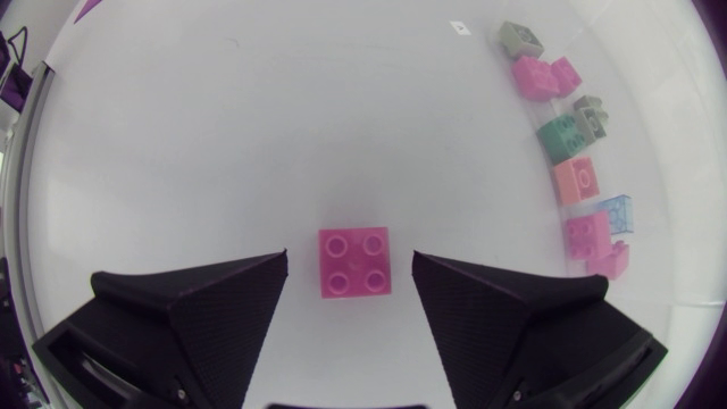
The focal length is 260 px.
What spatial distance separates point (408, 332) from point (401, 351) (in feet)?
0.039

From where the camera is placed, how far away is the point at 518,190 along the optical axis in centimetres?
14.8

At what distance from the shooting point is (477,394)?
0.053 metres

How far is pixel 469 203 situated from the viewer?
14.2 cm

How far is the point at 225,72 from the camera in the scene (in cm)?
14.9

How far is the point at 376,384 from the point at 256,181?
0.432 feet

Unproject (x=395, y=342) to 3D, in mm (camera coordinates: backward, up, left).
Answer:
(-121, -81, -23)

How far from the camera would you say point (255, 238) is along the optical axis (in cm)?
12.7

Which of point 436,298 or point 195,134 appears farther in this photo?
point 195,134

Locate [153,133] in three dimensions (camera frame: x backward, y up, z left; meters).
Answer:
(-0.134, 0.039, 0.136)

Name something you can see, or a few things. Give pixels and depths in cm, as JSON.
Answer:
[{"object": "pink brick", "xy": [354, 261], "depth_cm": 11.0}]

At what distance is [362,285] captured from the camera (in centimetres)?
10.8

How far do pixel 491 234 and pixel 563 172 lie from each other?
0.250ft

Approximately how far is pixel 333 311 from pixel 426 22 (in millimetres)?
223

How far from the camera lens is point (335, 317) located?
0.121 metres

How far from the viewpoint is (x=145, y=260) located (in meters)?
0.116

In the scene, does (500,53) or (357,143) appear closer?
(357,143)
